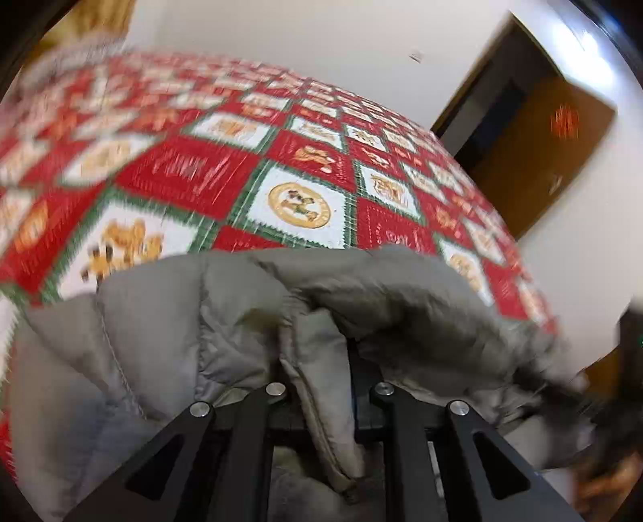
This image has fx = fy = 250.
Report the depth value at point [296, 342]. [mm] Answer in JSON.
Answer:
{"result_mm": 85}
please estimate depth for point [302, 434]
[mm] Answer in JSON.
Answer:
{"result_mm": 63}
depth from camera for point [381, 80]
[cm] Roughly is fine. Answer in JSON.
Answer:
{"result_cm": 132}
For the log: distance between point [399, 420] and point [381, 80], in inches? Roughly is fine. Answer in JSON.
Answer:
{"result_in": 72}
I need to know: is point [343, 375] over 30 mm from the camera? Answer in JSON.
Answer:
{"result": true}
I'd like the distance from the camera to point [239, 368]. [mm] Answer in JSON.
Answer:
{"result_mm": 85}
